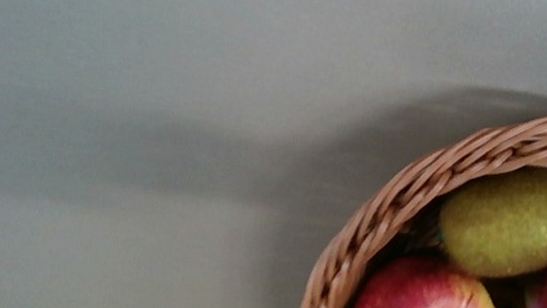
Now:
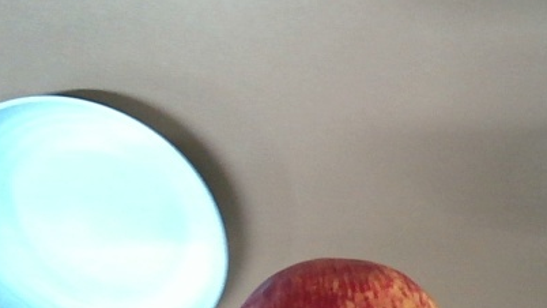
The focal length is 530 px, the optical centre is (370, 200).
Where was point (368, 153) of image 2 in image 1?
out of view
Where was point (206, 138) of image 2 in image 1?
out of view
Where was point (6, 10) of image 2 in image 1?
out of view
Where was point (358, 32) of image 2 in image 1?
out of view
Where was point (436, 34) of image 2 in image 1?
out of view
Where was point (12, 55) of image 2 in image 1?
out of view
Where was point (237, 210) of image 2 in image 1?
out of view
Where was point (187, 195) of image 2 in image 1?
out of view
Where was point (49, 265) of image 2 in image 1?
out of view
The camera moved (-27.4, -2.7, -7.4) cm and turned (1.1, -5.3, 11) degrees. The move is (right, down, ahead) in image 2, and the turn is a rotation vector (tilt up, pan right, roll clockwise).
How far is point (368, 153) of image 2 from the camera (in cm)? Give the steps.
Same point in image 1: out of view, so can't triangulate
Estimated depth ~ 35.4 cm
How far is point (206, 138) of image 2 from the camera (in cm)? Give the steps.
Same point in image 1: out of view, so can't triangulate
Estimated depth ~ 35.3 cm
